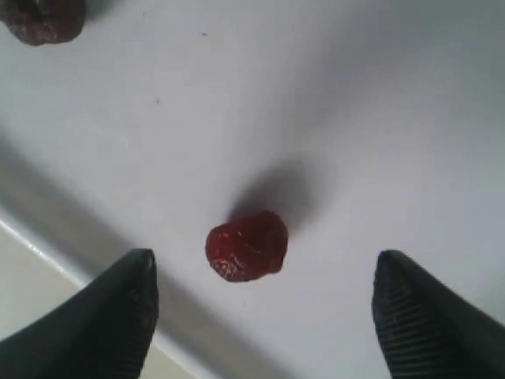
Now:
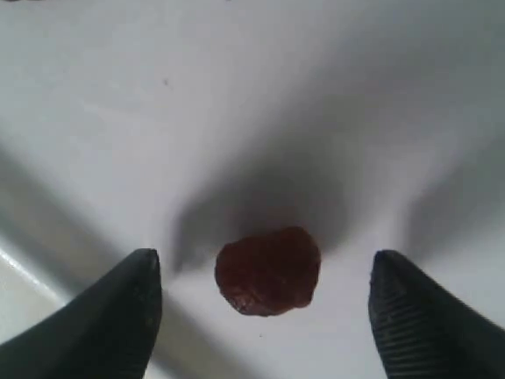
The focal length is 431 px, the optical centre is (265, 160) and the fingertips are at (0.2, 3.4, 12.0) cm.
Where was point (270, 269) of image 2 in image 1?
[248, 243]
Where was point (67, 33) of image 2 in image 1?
[78, 69]
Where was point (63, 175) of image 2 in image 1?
[78, 179]
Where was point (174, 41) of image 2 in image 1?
[162, 70]
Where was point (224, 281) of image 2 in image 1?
[212, 256]
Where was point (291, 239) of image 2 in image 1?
[265, 221]
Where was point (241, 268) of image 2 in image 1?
[226, 245]
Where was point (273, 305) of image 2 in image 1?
[253, 272]
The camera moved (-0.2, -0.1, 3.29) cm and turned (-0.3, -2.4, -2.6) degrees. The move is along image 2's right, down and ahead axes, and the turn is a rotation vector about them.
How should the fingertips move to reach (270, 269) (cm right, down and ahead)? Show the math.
Match in image 1: (248, 243)
Lens distortion: small
Without the rotation = (248, 243) rotated by (0.3, 2.4, 2.6) degrees = (262, 240)
Disparity in y = 240 - 269 = -29 px
Pixels from centre = 240 - 160 = 80 px
Depth = (focal length × move down - pixels from centre × move ahead) / disparity = (431 × (-0.1) - 80 × 3.29) / (-29) = (-43.1 - 263.2) / (-29) = -306.3 / (-29) = 10.6 cm
Right of the camera = (x - centre x) × depth / focal length = (270 - 265) × 10.6 / 431 = 0.1 cm
Down from the camera = (y - centre y) × depth / focal length = (269 - 160) × 10.6 / 431 = 2.7 cm
From the fingertips = (right, down, depth) - fingertips = (0.1, 2.7, 10.6) - (0.2, 3.4, 12.0) = (-0.1, -0.7, -1.4) cm
If I closed now, would that point be between the fingertips? maybe
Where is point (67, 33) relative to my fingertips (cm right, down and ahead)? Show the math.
Match in image 1: (78, 69)
Lens distortion: small
Without the rotation = (78, 69) rotated by (0.3, 2.4, 2.6) degrees = (103, 60)
Disparity in x = 103 - 67 = 36 px
Pixels from centre = 103 - 265 = -162 px
Depth = (focal length × move right - pixels from centre × move ahead) / disparity = (431 × (-0.2) - (-162) × 3.29) / 36 = (-86.2 - (-532.98)) / 36 = 446.78 / 36 = 12.4 cm
Right of the camera = (x - centre x) × depth / focal length = (67 - 265) × 12.4 / 431 = -5.7 cm
Down from the camera = (y - centre y) × depth / focal length = (33 - 160) × 12.4 / 431 = -3.7 cm
From the fingertips = (right, down, depth) - fingertips = (-5.7, -3.7, 12.4) - (0.2, 3.4, 12.0) = (-5.9, -7.1, 0.4) cm
If I closed now, would that point be between the fingertips? no
